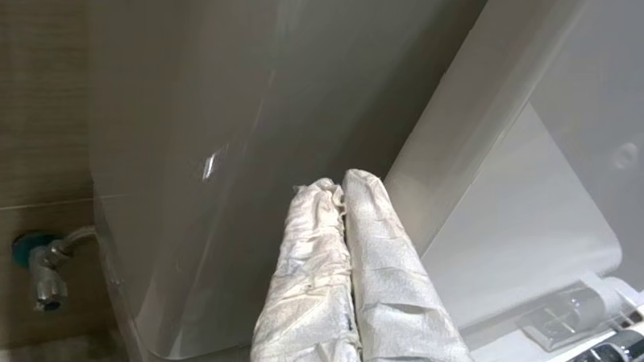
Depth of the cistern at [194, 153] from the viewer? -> 0.170 metres
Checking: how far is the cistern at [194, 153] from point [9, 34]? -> 0.275 metres
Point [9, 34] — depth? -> 0.358 metres
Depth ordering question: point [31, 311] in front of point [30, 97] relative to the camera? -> no
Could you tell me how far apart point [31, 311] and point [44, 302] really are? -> 0.142 metres
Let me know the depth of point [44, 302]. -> 0.477 metres
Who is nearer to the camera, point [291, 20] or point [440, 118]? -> point [291, 20]
